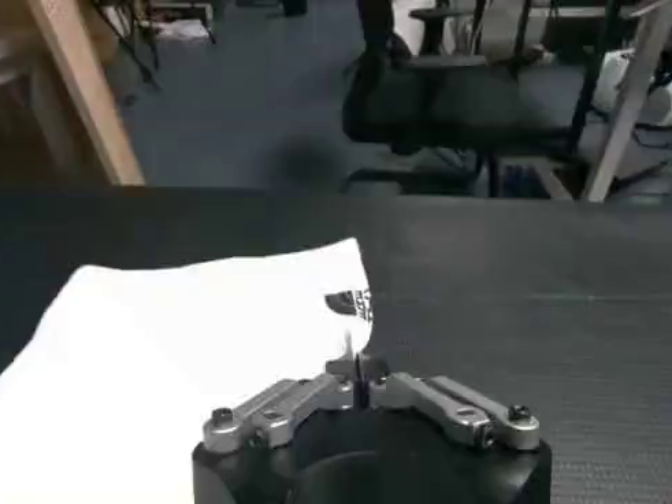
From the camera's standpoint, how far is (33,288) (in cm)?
26.1

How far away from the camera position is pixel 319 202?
0.320 m

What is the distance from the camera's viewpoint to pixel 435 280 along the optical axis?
258 millimetres

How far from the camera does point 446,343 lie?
22.4 cm

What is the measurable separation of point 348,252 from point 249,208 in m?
0.085

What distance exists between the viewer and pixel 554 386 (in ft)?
0.666

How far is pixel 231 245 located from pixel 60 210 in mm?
143

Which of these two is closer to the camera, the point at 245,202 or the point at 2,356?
the point at 2,356

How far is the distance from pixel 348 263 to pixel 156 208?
151 millimetres

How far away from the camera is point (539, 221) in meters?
0.297

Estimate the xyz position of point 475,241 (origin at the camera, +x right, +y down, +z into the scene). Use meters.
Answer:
(0.088, -0.006, 0.283)

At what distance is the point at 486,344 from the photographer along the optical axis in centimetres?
22.2

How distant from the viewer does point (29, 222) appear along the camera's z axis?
1.028ft

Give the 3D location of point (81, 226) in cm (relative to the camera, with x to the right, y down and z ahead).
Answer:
(-17.7, -1.8, 30.7)

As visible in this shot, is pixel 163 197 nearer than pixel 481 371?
No

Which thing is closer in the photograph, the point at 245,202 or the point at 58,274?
the point at 58,274

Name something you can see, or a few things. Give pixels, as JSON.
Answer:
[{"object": "T-shirt", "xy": [196, 343]}]

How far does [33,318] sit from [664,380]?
0.322m
